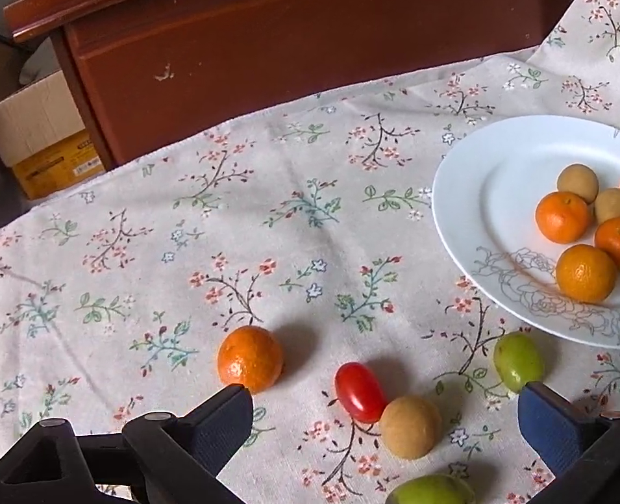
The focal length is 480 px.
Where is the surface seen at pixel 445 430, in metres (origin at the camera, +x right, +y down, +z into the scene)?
(0.062, 0.084, 0.211)

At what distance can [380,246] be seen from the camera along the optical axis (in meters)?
0.292

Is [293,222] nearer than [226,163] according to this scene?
Yes

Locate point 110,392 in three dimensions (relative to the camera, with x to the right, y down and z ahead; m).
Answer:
(-0.116, 0.077, 0.251)

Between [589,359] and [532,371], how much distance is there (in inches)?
1.59

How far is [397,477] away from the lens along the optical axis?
0.653 feet

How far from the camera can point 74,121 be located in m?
0.455

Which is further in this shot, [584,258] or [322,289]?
[322,289]

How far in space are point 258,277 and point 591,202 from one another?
0.212 meters

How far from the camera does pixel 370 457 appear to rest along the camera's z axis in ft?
0.684

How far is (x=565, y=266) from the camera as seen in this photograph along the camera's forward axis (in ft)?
0.737

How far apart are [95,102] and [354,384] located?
0.285 m

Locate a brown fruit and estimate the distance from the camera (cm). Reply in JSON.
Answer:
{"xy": [409, 427], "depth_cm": 19.3}

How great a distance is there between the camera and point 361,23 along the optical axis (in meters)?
0.354

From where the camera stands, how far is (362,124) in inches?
14.06

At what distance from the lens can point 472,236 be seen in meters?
0.271

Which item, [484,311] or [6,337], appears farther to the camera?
[6,337]

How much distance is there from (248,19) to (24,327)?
266mm
